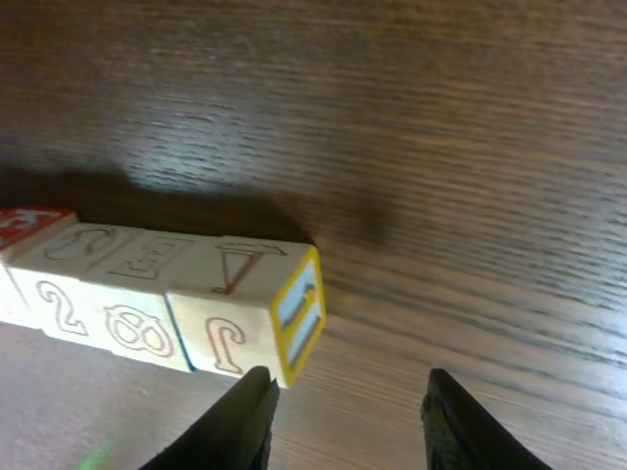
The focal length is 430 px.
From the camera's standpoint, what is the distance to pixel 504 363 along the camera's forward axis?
120 mm

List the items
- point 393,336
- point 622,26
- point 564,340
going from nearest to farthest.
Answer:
point 622,26 → point 564,340 → point 393,336

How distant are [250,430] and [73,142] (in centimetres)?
11.3

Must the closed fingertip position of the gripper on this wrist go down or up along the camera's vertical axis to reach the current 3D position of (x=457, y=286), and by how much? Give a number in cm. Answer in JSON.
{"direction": "up", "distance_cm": 2.0}

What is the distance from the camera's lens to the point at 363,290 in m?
0.126

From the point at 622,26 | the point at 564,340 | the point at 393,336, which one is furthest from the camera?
the point at 393,336

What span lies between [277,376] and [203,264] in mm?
37

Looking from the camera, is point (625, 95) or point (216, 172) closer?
point (625, 95)

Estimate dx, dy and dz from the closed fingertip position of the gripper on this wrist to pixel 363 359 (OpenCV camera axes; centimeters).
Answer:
(1.0, 0.7, 4.7)

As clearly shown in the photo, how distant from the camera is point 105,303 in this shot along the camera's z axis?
0.410 feet

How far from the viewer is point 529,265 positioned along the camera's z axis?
102 millimetres

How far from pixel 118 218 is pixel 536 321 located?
13.8 cm

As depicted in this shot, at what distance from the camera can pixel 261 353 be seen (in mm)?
111

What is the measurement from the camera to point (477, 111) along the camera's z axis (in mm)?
90

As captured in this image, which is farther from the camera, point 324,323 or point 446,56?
point 324,323

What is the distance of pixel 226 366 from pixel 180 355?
15 mm

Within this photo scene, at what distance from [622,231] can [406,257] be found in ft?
0.167

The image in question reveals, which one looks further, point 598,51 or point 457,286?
point 457,286

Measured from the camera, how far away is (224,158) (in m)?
0.122

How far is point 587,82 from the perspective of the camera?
79 millimetres

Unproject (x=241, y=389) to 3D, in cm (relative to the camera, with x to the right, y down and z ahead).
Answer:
(-1.3, 2.9, 8.1)

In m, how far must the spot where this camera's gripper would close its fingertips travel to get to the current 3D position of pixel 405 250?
0.040

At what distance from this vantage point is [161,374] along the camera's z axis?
0.194 metres

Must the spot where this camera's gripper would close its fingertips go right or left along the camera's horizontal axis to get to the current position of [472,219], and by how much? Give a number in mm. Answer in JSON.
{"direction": "right", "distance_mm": 32}

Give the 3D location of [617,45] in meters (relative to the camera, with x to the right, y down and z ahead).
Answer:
(0.057, -0.036, 0.074)

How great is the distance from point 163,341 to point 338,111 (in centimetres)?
8.0

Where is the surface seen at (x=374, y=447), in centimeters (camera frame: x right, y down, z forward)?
(2.4, 8.2, 16.3)
